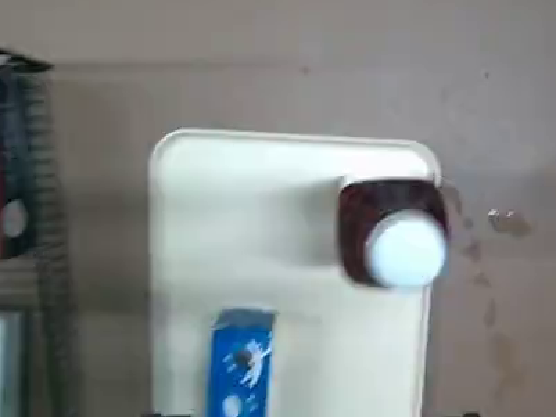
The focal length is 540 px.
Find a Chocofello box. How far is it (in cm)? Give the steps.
Position in the image: (243, 330)
Edge pixels: (207, 406), (265, 411)
Span in the image = sqrt((265 - 207)**2 + (411 - 406)**2) = 58 px
Real span ~ 5.2 cm
Depth = focal length * real span / span in the image = 540 * 5.2 / 58 = 48.4 cm
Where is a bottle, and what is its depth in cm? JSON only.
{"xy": [391, 219], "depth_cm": 27.0}
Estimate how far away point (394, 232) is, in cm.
26.8
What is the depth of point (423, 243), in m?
0.27
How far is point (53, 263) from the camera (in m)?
0.51
